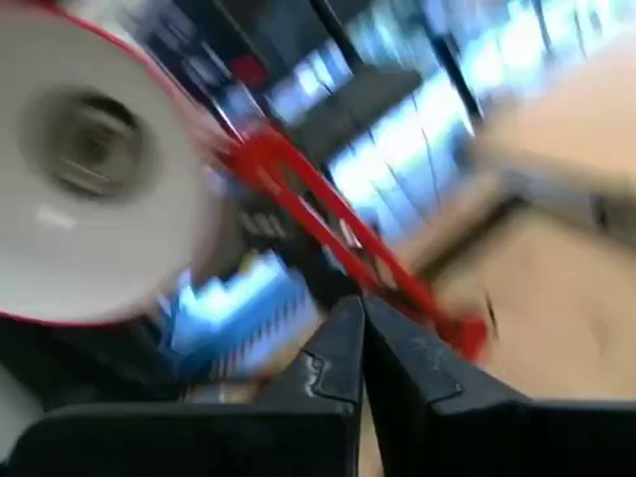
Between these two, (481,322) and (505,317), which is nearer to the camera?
(481,322)

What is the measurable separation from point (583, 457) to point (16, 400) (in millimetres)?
3403

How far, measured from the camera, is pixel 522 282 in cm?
64.8

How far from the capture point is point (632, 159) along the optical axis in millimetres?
683

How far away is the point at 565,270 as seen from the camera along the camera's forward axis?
2.022 ft

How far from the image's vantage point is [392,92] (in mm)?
1045

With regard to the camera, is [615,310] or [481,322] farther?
[615,310]

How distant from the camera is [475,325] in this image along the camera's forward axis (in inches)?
13.48

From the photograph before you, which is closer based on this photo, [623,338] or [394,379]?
[394,379]

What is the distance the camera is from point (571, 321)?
55.3cm

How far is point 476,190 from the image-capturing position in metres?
0.884

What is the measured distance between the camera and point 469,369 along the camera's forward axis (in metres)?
0.066

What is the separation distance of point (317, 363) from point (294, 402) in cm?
1.2

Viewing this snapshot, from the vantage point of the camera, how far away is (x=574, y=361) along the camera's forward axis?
0.515 meters

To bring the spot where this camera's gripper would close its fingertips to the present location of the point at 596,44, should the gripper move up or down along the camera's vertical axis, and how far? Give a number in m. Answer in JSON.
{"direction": "up", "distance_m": 0.483}

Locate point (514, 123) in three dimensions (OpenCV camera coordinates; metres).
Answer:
(0.454, -0.264, 0.979)

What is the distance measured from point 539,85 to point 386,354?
116.7cm

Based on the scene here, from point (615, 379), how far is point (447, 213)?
46.8 centimetres

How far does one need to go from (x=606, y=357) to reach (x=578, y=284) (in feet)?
0.398

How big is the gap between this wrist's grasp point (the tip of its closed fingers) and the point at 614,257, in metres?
0.618

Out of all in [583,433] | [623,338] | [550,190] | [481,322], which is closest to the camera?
[583,433]

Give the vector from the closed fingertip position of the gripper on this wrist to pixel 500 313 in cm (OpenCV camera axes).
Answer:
(26.0, 9.3, 52.5)

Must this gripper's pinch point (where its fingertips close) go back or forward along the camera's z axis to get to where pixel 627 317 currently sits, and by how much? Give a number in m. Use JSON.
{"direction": "forward", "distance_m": 0.403}

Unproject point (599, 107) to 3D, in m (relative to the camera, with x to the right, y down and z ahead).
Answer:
(0.554, -0.257, 0.831)

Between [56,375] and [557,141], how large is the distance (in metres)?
3.133

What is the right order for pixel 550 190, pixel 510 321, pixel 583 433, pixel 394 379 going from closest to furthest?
1. pixel 583 433
2. pixel 394 379
3. pixel 510 321
4. pixel 550 190

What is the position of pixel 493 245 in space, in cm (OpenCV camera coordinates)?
(30.8, 1.3, 74.6)
